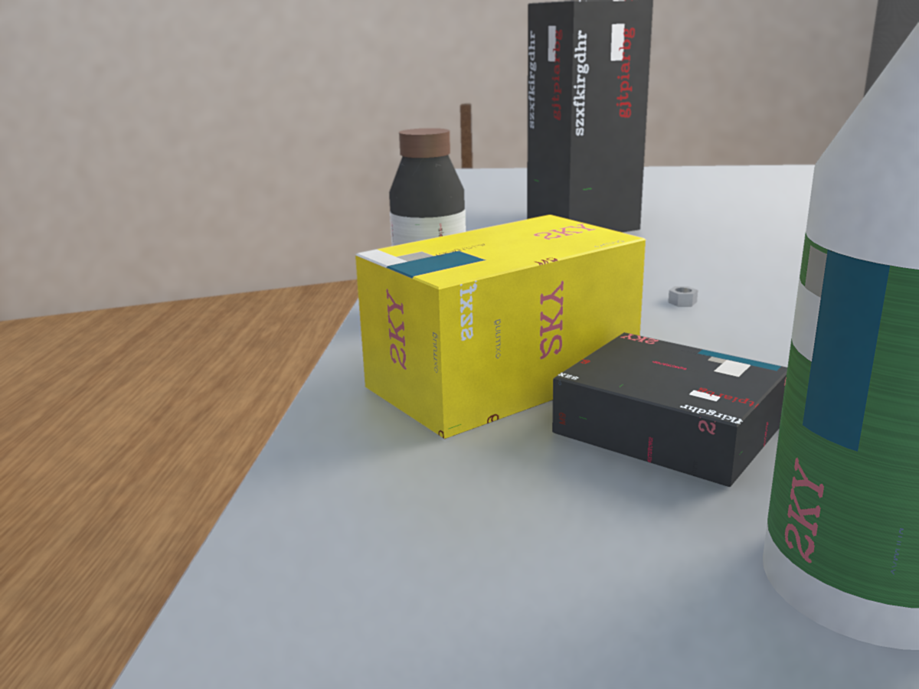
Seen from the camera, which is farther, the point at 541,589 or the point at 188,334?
the point at 188,334

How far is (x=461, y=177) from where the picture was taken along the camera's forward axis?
0.979 meters

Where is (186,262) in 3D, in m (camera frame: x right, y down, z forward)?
(-1.018, -0.304, 3.060)

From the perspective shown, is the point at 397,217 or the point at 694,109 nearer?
the point at 397,217

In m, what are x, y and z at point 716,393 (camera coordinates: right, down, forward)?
(0.106, 0.020, 0.340)

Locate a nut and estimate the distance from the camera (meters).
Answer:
[682,295], 0.524 meters

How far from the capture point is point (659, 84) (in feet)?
11.207

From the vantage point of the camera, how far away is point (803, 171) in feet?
3.130

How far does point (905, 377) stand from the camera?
21.3cm

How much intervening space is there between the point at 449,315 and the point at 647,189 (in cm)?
59.2

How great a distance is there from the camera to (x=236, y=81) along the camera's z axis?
289.9 centimetres

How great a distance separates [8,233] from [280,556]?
2.990 metres

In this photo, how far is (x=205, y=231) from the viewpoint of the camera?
3.042 meters

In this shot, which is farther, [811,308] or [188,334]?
[188,334]

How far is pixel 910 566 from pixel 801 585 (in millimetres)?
34

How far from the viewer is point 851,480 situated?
0.756 feet

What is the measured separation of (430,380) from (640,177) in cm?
40.5

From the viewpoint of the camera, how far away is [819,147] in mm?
3776
